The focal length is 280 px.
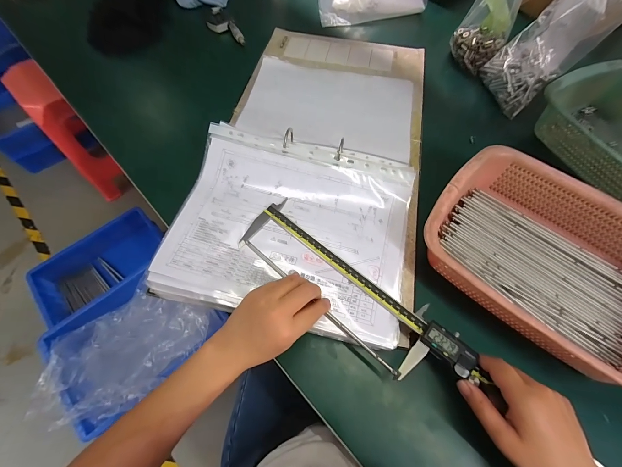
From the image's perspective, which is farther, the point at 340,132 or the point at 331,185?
the point at 340,132

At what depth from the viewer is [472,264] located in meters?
0.366

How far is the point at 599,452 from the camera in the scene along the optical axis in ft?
0.998

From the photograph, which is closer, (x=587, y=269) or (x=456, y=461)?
(x=456, y=461)

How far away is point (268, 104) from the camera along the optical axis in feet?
1.614

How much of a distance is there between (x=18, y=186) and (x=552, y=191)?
1.848m

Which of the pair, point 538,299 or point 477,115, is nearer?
point 538,299

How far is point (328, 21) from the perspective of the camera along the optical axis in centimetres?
62.4

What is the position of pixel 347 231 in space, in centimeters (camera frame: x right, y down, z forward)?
(5.0, -0.3, 37.6)

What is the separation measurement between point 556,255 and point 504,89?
12.23 inches

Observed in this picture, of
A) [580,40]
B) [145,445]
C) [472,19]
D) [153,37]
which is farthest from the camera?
[153,37]

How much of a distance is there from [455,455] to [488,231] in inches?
10.85

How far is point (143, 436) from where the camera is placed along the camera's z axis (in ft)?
0.779

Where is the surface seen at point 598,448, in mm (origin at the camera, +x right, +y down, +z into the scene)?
(317, 237, 306)

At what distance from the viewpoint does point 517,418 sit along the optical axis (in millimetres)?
254

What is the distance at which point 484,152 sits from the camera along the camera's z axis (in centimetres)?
37.9

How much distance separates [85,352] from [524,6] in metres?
1.337

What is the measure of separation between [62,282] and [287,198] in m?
0.985

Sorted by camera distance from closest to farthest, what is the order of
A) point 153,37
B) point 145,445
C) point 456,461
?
1. point 145,445
2. point 456,461
3. point 153,37

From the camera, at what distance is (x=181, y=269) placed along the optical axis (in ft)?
1.127

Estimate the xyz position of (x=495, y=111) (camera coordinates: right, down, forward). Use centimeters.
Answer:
(36.8, -24.3, 55.3)

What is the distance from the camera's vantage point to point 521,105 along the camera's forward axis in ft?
1.651

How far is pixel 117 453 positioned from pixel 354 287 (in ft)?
0.880
